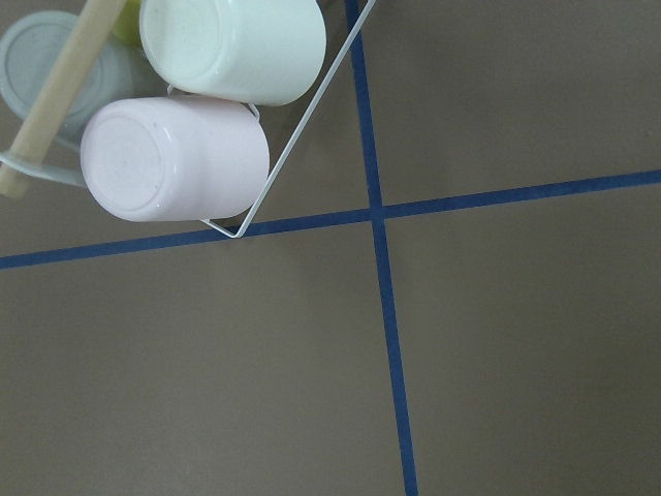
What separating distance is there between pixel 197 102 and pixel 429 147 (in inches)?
7.40

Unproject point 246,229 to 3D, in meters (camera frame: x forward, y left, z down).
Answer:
(0.385, 0.068, -0.017)

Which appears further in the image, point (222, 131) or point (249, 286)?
point (249, 286)

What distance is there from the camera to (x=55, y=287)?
402mm

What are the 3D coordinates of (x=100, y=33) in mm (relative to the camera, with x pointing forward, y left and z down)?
(216, 104, -98)

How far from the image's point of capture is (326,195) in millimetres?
378

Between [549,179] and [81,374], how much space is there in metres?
0.409

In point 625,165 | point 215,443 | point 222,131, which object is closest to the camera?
point 222,131

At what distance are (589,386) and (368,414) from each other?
0.557ft

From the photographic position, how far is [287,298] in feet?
1.260

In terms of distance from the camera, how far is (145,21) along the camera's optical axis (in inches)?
9.10

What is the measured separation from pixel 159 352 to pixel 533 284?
30.2 centimetres

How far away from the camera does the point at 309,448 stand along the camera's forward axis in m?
0.387

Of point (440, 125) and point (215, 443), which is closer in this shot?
point (440, 125)

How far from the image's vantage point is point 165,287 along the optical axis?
39.3cm

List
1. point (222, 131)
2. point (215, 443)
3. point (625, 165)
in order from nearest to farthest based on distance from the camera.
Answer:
point (222, 131)
point (625, 165)
point (215, 443)

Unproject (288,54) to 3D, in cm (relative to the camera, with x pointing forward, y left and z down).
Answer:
(25.9, 2.3, -10.6)

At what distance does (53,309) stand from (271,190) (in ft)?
0.691

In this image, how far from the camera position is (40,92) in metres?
0.217

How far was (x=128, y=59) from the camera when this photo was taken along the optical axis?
0.251 m

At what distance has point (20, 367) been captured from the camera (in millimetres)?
408

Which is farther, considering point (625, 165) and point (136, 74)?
point (625, 165)

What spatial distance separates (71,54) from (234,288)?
21.4cm
